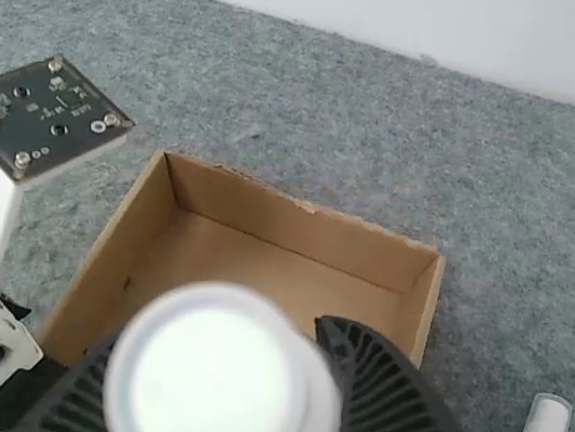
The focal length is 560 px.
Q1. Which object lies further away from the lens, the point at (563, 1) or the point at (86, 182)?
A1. The point at (563, 1) is the more distant one.

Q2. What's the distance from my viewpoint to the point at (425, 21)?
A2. Maybe 21.0 inches.

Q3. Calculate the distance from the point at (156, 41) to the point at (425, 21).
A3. Roughly 9.9 inches in a straight line.

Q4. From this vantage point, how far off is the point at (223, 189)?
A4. Its depth is about 15.2 inches.

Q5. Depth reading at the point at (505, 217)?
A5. Roughly 17.5 inches from the viewpoint.

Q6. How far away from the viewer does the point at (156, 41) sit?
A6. Looks like 20.1 inches.

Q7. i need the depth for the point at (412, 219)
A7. The depth is 17.5 inches.

